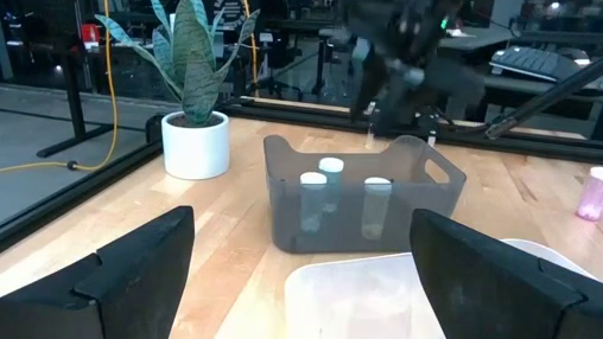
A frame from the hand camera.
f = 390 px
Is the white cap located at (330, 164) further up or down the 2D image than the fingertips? up
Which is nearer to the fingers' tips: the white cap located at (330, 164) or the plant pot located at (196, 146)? the white cap
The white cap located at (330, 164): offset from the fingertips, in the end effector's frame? right 59 millimeters, down 99 millimeters and forward 320 millimeters
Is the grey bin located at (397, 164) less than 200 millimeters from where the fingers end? no
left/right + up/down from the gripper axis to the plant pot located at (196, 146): left 113 millimeters and down 108 millimeters
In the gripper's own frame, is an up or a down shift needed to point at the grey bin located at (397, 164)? down
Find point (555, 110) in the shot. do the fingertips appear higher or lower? lower
